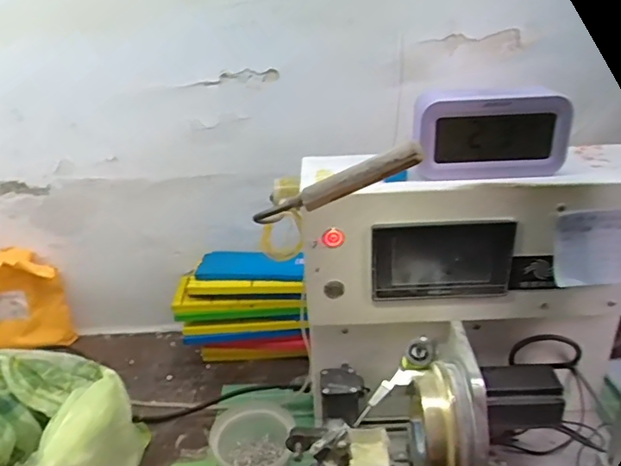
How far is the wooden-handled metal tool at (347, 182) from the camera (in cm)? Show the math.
Edges: (255, 222), (421, 148)
True span across the line of sight ≈ 13.7 cm
Span in pixels = √((421 - 255)² + (222 - 148)²) = 182 px
Focal length ≈ 550 px
Depth = focal length × true span / span in pixels = 550 × 13.7 / 182 = 41.4 cm
